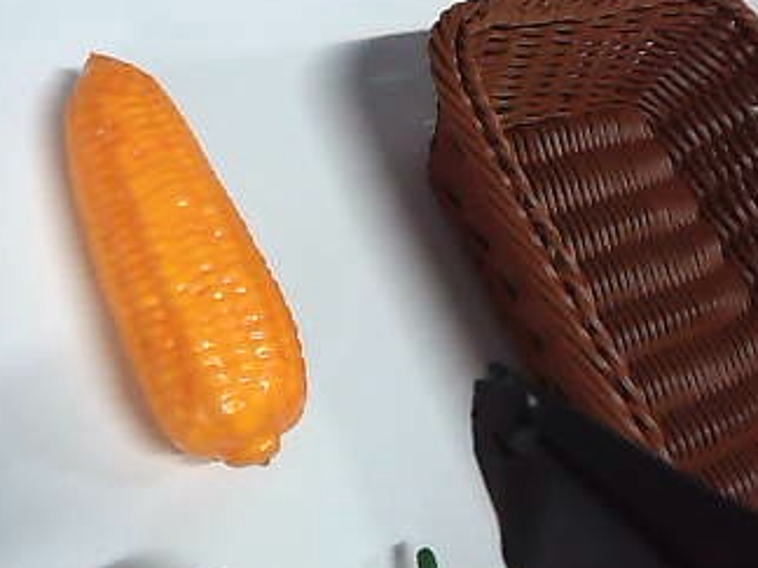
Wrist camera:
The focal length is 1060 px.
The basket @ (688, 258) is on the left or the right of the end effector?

Right.

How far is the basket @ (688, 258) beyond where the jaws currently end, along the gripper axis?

28.6 centimetres.

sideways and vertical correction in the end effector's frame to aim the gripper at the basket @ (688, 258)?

19.0 centimetres to the right, 10.8 centimetres down.

